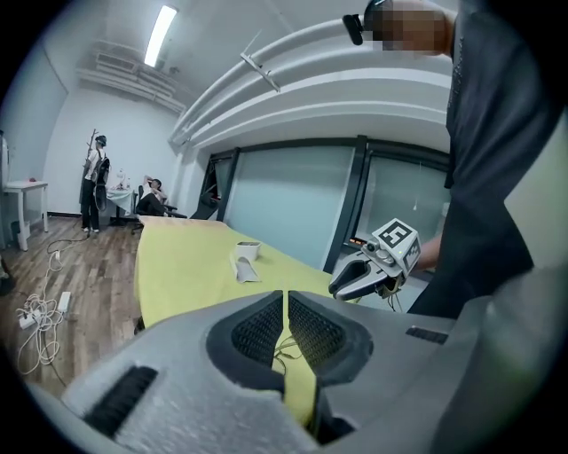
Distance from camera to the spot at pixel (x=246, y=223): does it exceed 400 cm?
No
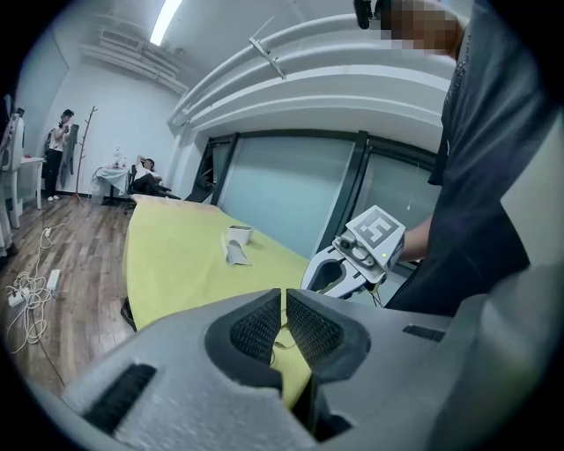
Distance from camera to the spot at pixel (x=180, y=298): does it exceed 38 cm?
No
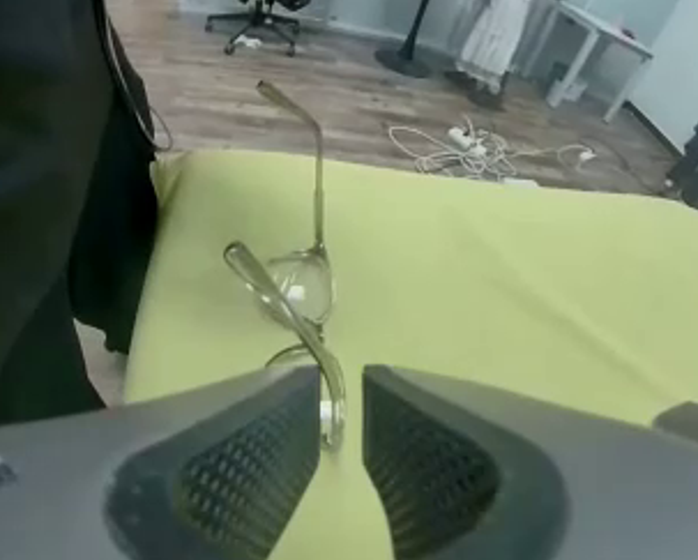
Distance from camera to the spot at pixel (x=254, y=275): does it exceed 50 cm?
No
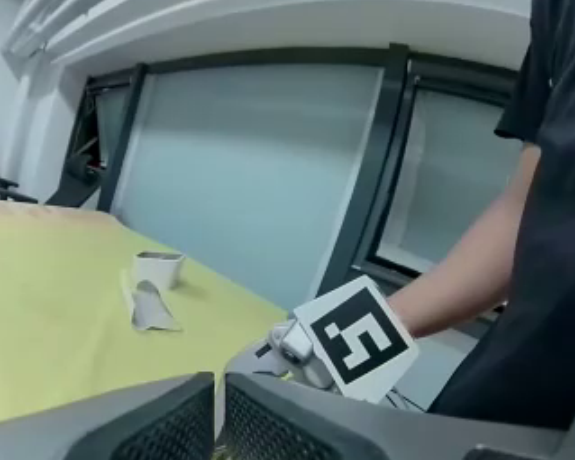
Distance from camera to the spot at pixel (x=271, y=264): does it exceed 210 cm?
No
